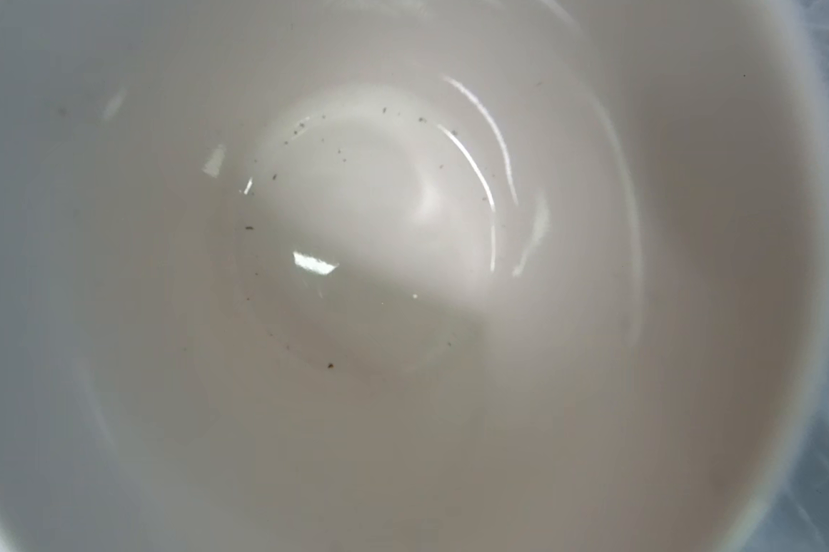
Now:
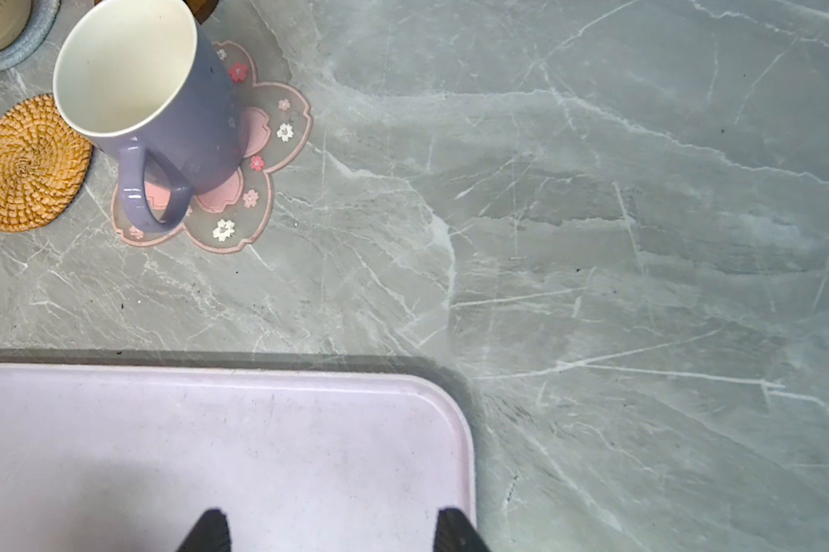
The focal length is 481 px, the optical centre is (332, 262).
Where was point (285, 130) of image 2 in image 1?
out of view
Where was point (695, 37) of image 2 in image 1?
out of view
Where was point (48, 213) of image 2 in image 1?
out of view
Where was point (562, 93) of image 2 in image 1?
out of view
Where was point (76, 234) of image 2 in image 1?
out of view
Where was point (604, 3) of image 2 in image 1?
out of view
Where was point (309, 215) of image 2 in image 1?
out of view
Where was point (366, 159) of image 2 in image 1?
out of view
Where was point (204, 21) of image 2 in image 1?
out of view
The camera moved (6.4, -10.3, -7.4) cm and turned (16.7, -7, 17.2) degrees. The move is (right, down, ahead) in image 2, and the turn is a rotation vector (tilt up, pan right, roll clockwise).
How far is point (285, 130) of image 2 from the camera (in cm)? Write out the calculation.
Same point in image 1: out of view, so can't triangulate
Depth by eye ≈ 32.6 cm
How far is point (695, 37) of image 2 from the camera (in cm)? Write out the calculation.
Same point in image 1: out of view, so can't triangulate
Depth by eye ≈ 28.2 cm
